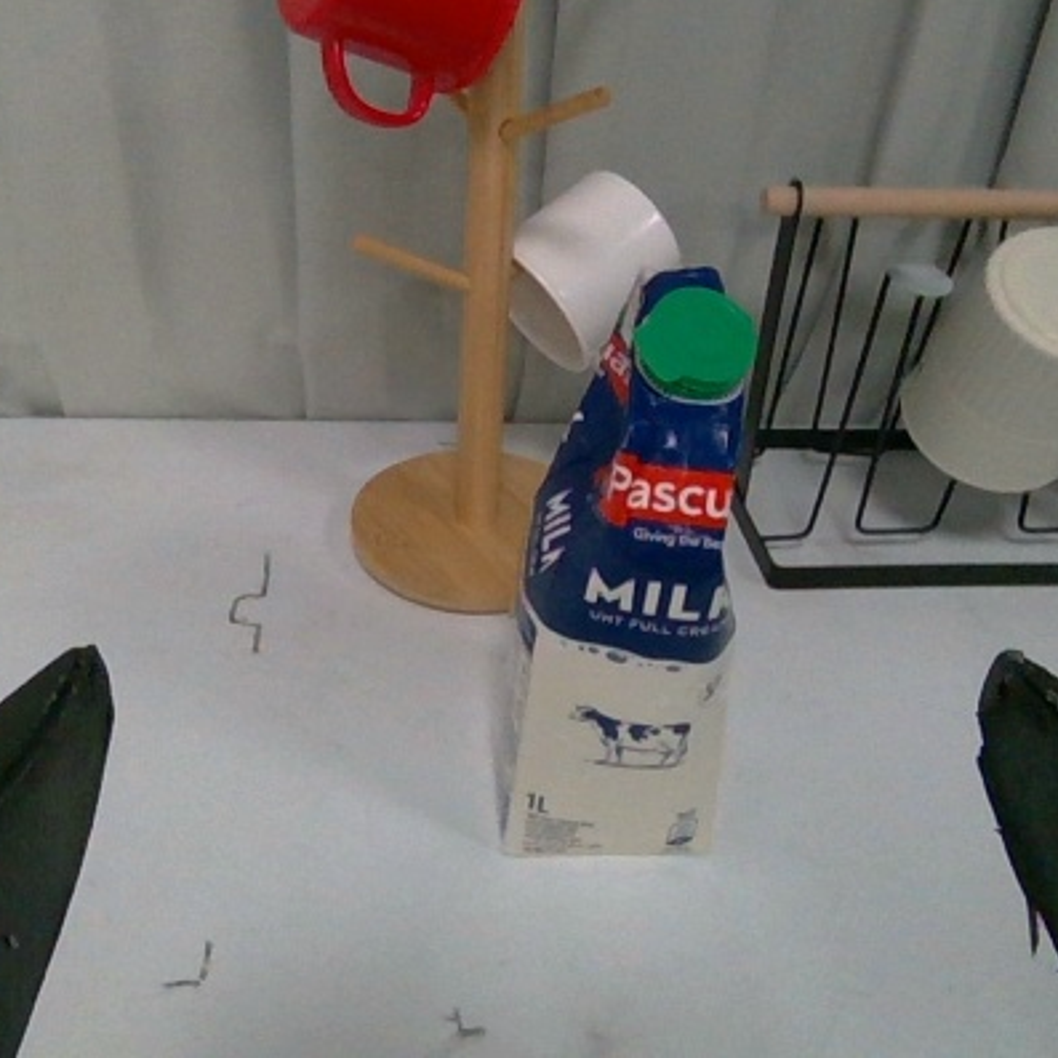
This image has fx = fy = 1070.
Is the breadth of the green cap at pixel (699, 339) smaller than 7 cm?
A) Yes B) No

A) Yes

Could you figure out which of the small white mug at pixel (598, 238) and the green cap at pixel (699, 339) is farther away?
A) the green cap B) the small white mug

B) the small white mug

